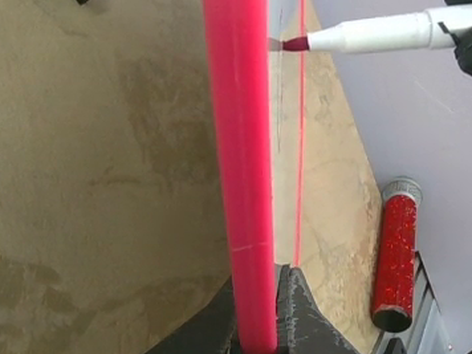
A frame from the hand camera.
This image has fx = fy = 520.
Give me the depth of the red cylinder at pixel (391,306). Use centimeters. 50.8
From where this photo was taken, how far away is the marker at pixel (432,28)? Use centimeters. 12.0
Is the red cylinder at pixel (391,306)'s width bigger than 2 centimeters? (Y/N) Y.
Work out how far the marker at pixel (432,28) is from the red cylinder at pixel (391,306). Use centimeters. 42.0
